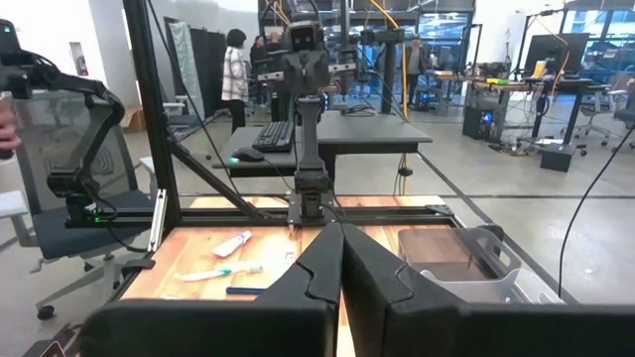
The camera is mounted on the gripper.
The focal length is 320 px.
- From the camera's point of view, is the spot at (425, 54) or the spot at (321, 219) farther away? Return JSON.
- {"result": "spot at (425, 54)"}
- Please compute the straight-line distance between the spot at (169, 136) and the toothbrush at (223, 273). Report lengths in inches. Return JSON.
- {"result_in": 13.4}
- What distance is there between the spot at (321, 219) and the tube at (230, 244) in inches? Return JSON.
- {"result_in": 9.2}
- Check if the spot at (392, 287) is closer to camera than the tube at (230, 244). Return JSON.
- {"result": true}
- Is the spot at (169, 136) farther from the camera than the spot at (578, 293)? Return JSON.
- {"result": false}
